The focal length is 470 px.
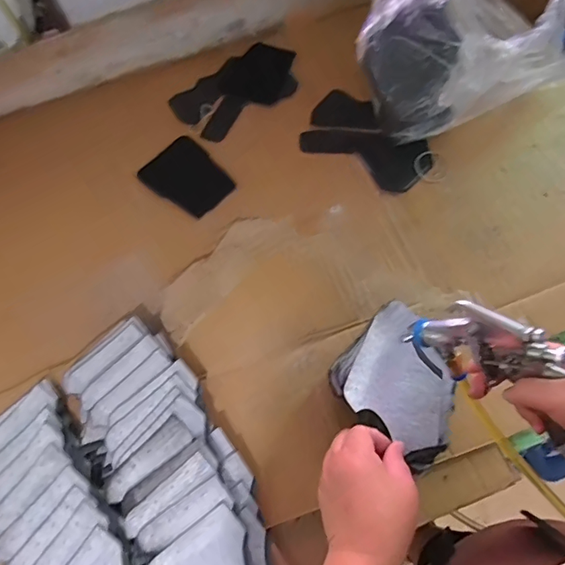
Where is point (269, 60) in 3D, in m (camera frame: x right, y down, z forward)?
(-0.022, -0.361, 0.755)

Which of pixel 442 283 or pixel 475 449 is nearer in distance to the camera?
pixel 475 449

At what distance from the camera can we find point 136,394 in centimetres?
53.1

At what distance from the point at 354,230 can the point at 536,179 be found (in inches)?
10.56

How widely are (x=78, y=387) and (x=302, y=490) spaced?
0.286m

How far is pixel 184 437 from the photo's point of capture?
0.515 metres

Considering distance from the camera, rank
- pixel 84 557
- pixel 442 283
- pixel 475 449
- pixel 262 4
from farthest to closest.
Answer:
pixel 262 4, pixel 442 283, pixel 475 449, pixel 84 557

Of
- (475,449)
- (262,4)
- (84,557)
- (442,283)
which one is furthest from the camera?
(262,4)

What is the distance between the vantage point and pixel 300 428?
1.827 ft

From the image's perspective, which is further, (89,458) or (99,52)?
(99,52)

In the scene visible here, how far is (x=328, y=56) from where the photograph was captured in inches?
29.28

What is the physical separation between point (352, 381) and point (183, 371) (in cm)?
20.8

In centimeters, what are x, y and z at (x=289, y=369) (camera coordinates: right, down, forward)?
(0.9, 10.7, 57.1)

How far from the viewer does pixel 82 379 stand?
0.550 metres

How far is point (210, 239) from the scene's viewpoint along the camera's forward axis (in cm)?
64.1

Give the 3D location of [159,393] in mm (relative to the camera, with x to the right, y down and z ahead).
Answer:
(-140, 126, 533)

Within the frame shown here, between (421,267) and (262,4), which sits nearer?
(421,267)

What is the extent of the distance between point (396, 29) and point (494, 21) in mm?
176

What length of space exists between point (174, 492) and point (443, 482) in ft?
0.979

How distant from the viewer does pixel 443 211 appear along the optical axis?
63.7 cm

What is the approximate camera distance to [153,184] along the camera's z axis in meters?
0.679

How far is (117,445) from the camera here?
0.512 metres

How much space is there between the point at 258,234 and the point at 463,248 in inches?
10.72
